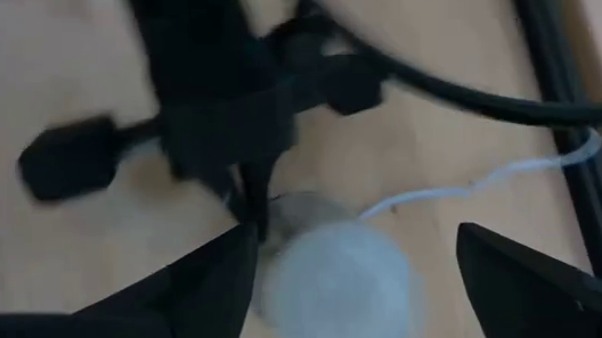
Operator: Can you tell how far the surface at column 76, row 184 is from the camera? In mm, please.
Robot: Approximately 179 millimeters
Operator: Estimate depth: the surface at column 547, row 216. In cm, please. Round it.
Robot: Approximately 30 centimeters
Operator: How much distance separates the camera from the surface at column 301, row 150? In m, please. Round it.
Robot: Approximately 0.28 meters
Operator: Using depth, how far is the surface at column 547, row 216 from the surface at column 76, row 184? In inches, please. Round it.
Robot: Approximately 13 inches
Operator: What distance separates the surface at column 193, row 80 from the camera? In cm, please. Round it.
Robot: Approximately 14 centimeters
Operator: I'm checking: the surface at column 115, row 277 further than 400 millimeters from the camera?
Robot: Nope
